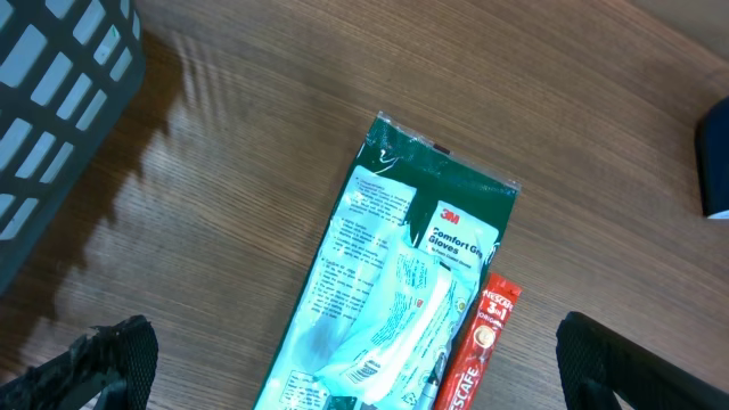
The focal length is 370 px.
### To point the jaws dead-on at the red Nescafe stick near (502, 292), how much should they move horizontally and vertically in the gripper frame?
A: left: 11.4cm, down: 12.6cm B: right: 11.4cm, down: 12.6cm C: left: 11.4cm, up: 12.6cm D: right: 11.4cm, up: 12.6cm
B: right: 11.4cm, down: 12.6cm

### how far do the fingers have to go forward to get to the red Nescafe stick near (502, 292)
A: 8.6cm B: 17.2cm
B: 17.2cm

